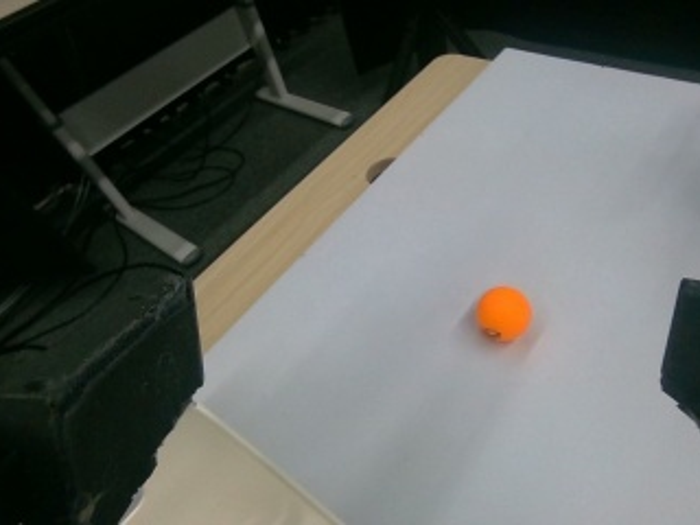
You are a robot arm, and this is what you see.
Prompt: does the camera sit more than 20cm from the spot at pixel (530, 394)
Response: yes

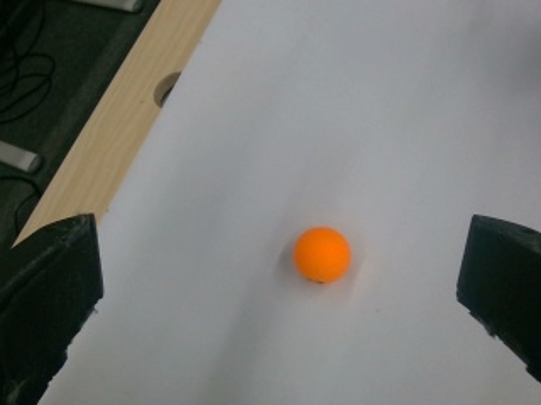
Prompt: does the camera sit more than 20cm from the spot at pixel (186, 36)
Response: yes

